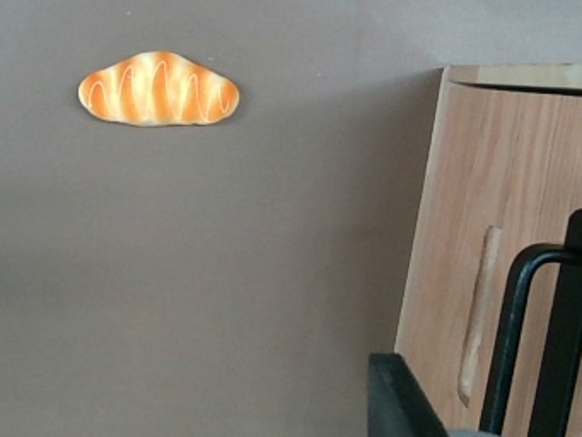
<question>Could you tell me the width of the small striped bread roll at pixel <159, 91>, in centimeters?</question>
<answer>6.2 centimeters</answer>
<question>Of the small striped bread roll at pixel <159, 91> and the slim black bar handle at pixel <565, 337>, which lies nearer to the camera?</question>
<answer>the slim black bar handle</answer>
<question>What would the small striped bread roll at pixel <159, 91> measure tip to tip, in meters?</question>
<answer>0.134 meters</answer>
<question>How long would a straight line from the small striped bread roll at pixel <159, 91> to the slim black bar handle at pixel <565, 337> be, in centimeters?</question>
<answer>34.0 centimeters</answer>
